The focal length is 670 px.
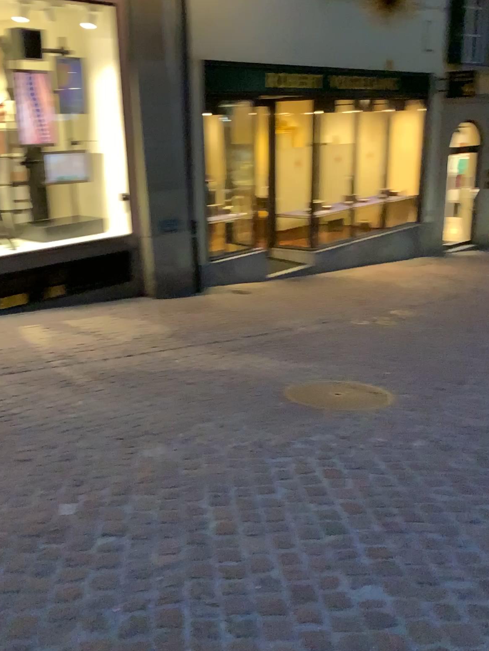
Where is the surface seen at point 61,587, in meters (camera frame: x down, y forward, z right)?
(0.84, 2.12, -0.58)

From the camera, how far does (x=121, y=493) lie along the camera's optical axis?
2.79 m

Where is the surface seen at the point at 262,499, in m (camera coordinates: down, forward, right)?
(0.72, 2.77, 0.07)

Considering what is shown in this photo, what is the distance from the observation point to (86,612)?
6.57 feet

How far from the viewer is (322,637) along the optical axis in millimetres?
1939

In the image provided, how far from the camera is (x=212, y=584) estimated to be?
7.12 feet

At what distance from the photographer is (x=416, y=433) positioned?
3.58 metres

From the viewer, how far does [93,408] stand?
390 cm

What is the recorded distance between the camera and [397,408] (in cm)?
402

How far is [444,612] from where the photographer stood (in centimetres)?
208

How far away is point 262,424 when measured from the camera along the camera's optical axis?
145 inches

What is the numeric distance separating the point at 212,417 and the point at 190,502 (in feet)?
3.47

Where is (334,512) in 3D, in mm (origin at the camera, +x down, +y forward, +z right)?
(747, 2686, 360)

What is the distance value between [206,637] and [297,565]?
1.62 ft

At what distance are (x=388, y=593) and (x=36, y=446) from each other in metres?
1.89
